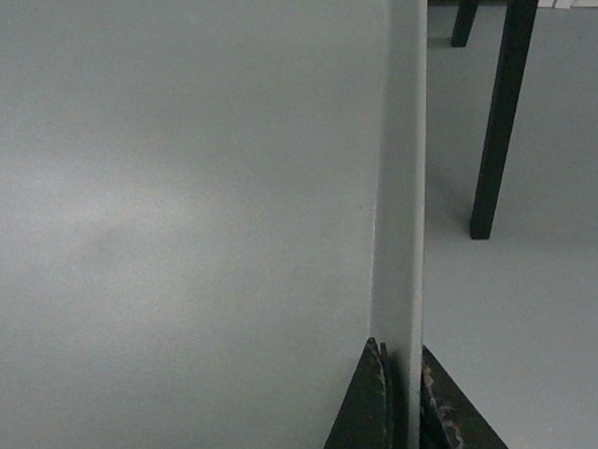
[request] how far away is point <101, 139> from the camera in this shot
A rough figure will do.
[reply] 0.13 meters
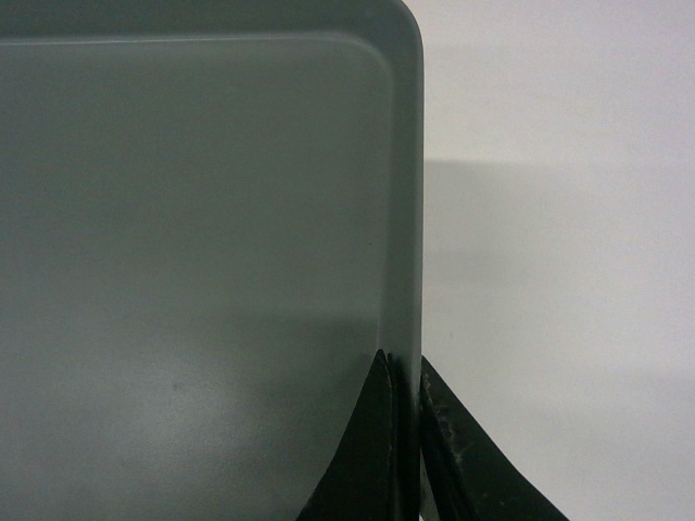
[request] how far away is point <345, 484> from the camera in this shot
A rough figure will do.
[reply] 0.06 meters
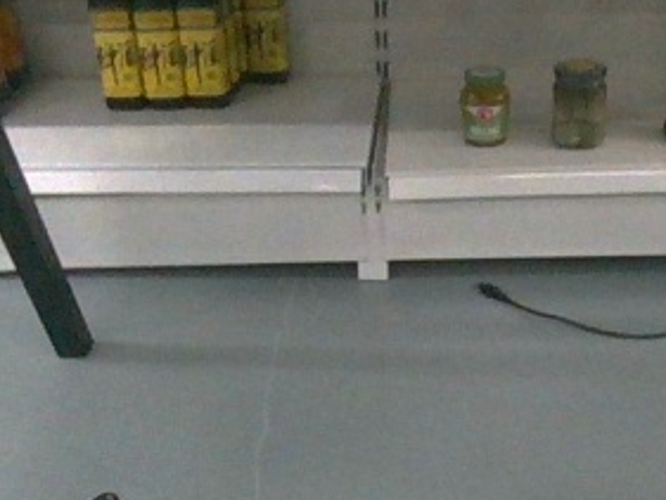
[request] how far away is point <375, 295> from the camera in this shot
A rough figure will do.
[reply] 1.29 meters
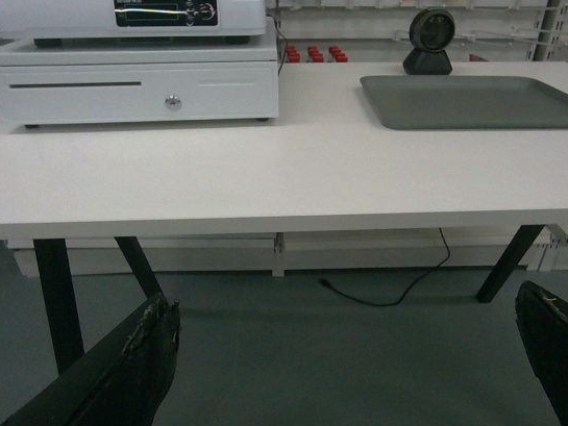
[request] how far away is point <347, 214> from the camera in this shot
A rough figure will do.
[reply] 0.42 meters
